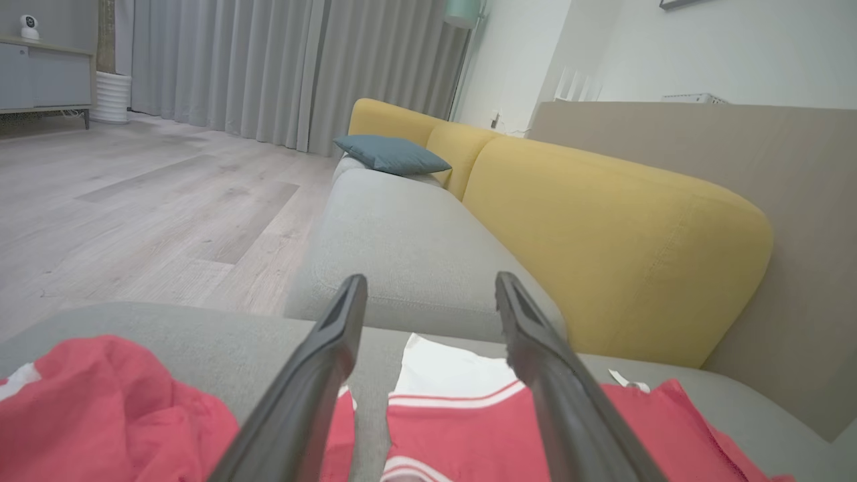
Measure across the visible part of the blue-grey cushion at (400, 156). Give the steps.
Physical size ≈ 54.2 cm
Edges: (344, 150), (445, 161)
Size in the image = sqrt((445 - 344)^2 + (161 - 150)^2) = 102 px
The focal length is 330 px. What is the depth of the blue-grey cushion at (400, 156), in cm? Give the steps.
Distance from the camera = focal length * physical size / size in the image = 330 * 54.2 / 102 = 175.4 cm
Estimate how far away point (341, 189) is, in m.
1.129
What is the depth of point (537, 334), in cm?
7.9
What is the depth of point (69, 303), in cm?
76.0
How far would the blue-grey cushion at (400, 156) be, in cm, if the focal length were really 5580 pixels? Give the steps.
Distance from the camera = focal length * physical size / size in the image = 5580 * 54.2 / 102 = 2965.1 cm
